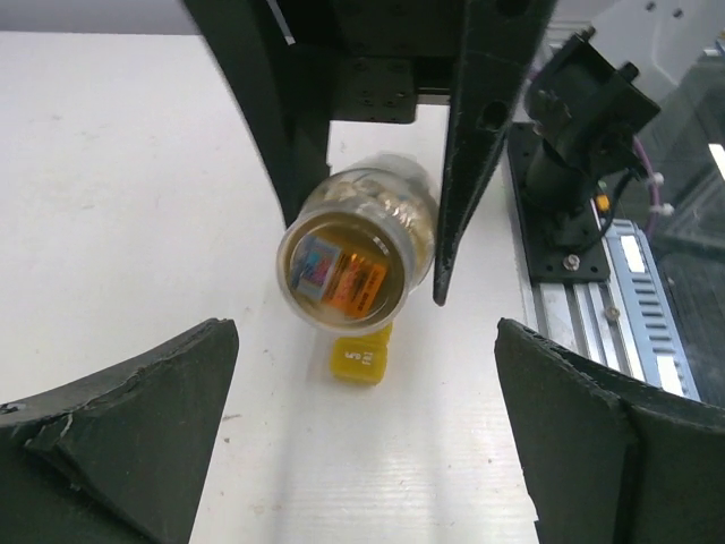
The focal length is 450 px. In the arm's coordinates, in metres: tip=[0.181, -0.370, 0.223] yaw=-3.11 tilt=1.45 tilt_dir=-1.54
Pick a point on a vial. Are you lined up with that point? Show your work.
Vial: pixel (357, 255)
Going straight down, the gripper lands at: (363, 330)
Error right in the image ~ -0.001 m
Error up in the image ~ 0.007 m
Image right, in the arm's axes = (cos(yaw), sin(yaw)) = (cos(-3.11), sin(-3.11)) = (-1.000, -0.032)
Image up, in the arm's axes = (-sin(yaw), cos(yaw)) = (0.032, -1.000)
Move = error right * image right + error up * image up = -0.001 * (-1.000, -0.032) + 0.007 * (0.032, -1.000) = (0.001, -0.007) m
Goal = tip + move = (0.181, -0.370) + (0.001, -0.007) = (0.182, -0.377) m
Distance to move = sqrt(0.001**2 + (-0.007)**2) = 0.007 m
Lined up (within 0.02 m)? 0.007 < 0.02, so yes
